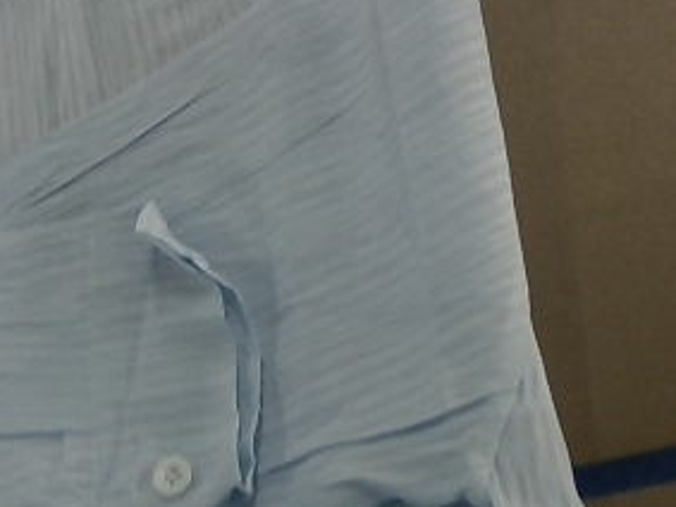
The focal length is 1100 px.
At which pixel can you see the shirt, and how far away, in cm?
(72, 388), 36.4 cm

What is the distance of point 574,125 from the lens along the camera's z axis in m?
0.343

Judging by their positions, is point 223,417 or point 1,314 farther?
point 1,314

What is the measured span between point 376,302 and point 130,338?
0.274ft

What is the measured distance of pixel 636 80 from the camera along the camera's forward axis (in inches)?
13.46

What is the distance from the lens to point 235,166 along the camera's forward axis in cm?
36.7

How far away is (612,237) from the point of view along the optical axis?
13.07 inches

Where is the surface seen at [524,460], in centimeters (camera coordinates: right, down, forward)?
(5.3, 5.9, 31.3)

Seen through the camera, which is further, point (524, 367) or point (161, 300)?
point (161, 300)

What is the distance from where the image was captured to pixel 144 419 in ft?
1.162

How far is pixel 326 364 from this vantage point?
342 millimetres

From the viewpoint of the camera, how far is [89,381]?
1.189 feet

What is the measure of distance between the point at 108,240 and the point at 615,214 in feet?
0.544

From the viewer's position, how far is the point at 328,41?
0.368 metres

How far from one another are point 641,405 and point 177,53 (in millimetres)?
194

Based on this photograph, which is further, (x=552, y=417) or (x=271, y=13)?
(x=271, y=13)

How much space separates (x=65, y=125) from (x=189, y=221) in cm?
6.1

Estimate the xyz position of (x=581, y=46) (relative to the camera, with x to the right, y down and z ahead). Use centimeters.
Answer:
(7.7, -6.5, 34.9)
